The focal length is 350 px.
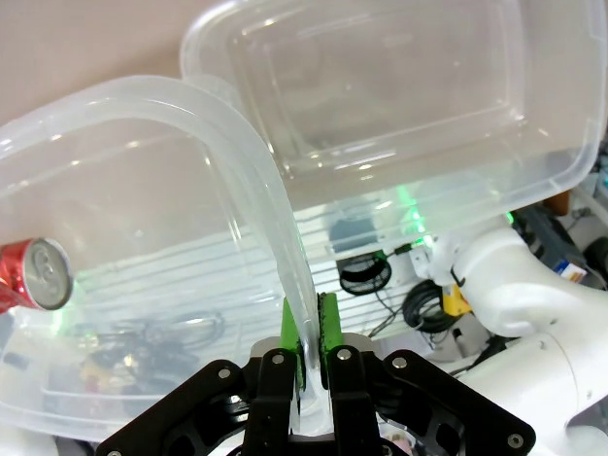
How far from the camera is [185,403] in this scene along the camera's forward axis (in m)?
0.09

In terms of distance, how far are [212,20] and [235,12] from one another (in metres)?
0.02

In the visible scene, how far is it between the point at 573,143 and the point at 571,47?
95 millimetres

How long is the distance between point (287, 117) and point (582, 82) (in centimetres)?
28.3

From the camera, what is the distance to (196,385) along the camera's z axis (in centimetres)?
9.4

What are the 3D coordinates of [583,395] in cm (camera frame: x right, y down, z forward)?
(27.1, 15.9, 23.5)

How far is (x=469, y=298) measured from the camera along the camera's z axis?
0.42m

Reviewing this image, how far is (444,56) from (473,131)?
0.295 ft

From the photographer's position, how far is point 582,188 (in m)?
1.46

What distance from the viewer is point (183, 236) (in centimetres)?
38.0

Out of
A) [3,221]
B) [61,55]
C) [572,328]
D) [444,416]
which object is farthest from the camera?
[3,221]

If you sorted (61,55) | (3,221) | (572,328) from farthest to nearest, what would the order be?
(3,221), (572,328), (61,55)

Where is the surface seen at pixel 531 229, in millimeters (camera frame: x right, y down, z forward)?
(1089, 3, 1448)

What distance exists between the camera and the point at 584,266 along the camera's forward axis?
124.5 centimetres

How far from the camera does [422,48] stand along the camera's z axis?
281 millimetres

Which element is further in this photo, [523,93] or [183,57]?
[523,93]

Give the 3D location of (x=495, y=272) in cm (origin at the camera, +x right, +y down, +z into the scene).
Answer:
(22.8, 5.2, 37.5)

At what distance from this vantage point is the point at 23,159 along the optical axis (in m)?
0.29

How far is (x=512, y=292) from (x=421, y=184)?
16.5cm

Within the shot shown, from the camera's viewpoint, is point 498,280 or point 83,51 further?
point 498,280

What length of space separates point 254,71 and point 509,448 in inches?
11.96

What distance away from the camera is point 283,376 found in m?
0.10

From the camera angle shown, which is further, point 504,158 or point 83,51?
point 504,158
